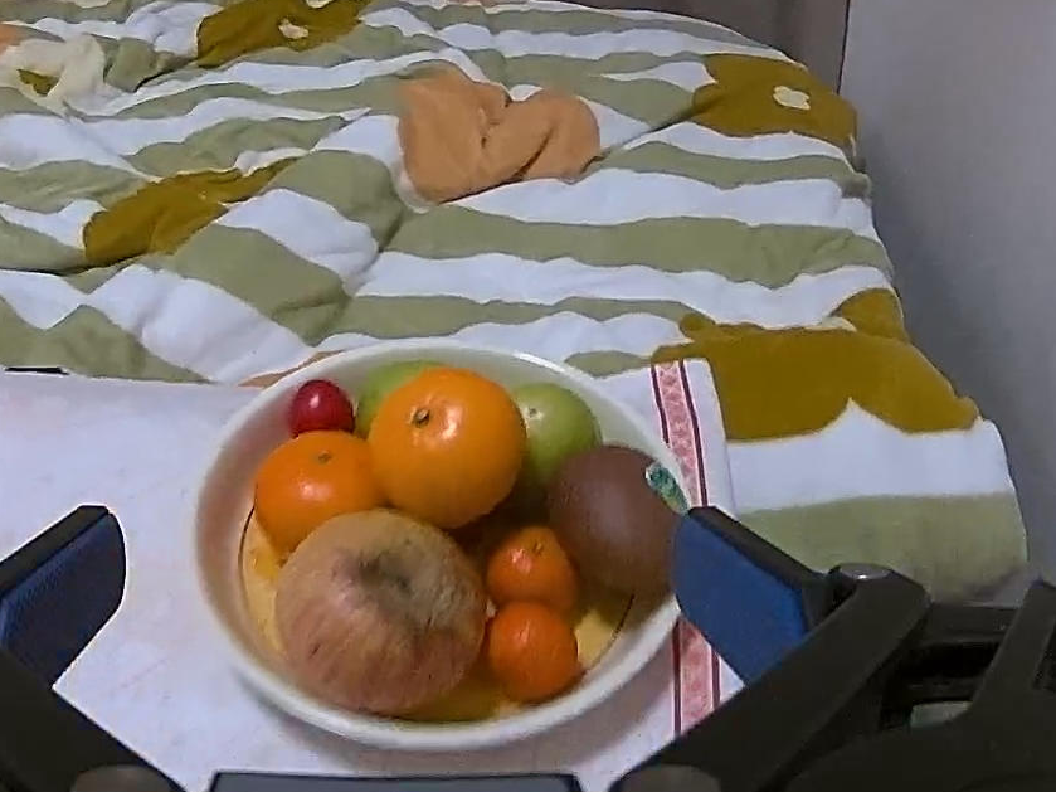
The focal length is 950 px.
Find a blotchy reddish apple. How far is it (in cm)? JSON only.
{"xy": [379, 608], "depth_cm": 28.8}
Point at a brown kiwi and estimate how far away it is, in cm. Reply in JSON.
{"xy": [614, 520], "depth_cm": 32.3}
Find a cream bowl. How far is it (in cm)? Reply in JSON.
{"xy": [217, 528], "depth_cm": 37.2}
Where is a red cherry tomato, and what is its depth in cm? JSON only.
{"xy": [317, 406], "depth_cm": 40.7}
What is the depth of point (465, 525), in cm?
36.6
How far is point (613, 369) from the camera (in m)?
0.644
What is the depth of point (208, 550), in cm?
35.8
